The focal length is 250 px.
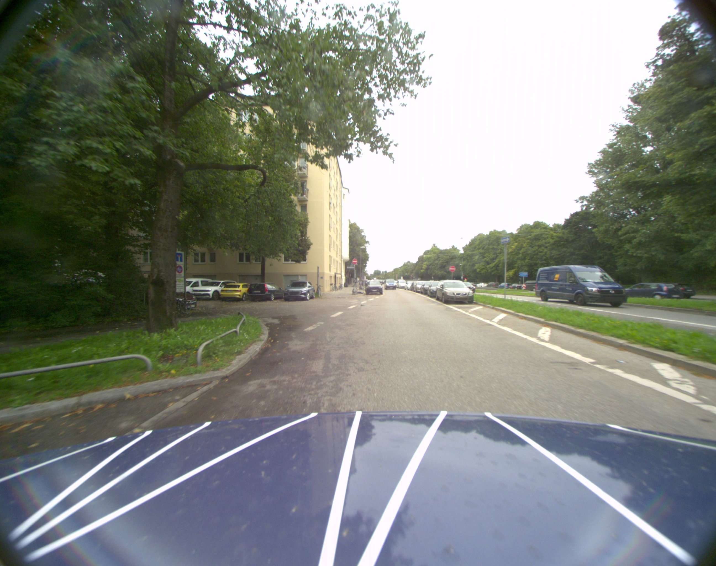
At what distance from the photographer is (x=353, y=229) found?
6462 cm

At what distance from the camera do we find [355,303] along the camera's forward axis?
17.4 meters

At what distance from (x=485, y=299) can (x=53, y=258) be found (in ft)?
62.3

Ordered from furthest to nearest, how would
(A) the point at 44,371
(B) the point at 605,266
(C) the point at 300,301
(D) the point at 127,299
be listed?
(B) the point at 605,266 > (C) the point at 300,301 > (D) the point at 127,299 > (A) the point at 44,371

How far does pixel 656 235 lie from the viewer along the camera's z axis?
33.1 metres

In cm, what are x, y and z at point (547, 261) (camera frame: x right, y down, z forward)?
(4120, -534, 5505)

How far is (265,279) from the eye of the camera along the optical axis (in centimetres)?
2437

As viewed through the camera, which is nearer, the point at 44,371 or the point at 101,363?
the point at 44,371

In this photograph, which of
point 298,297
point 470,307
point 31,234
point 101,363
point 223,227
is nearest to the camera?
point 101,363

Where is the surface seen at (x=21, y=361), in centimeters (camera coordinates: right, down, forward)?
(-602, 135, 448)

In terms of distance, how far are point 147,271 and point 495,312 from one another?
41.4 ft

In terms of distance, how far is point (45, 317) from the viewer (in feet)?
27.3

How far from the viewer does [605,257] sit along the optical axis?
141 ft

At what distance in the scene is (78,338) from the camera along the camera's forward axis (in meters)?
7.16

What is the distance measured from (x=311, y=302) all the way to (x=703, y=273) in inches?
1878

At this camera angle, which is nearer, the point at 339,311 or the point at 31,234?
the point at 31,234

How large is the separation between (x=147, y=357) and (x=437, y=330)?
7108 millimetres

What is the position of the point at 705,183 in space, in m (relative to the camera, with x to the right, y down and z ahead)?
(15.87, -4.66, 11.54)

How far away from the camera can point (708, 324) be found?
9.01 m

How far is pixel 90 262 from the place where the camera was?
8.80m

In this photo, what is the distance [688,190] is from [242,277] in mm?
34927

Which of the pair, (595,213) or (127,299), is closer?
(127,299)

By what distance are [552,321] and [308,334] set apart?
7744 mm
